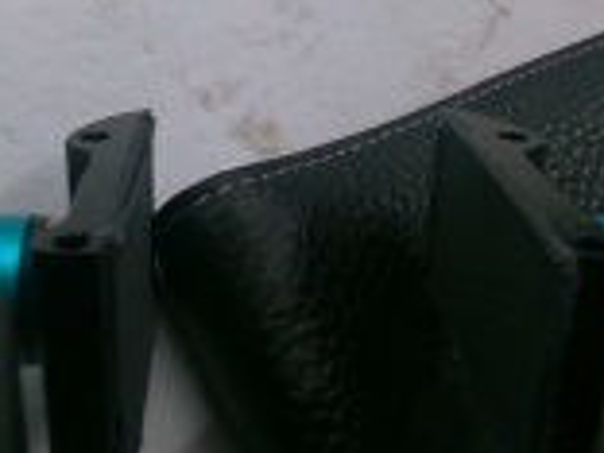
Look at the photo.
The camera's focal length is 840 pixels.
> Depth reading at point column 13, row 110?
4.4 inches.
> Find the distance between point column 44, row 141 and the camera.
4.4 inches.
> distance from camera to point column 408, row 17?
6.0 inches.
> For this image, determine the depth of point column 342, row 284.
4.0 inches.
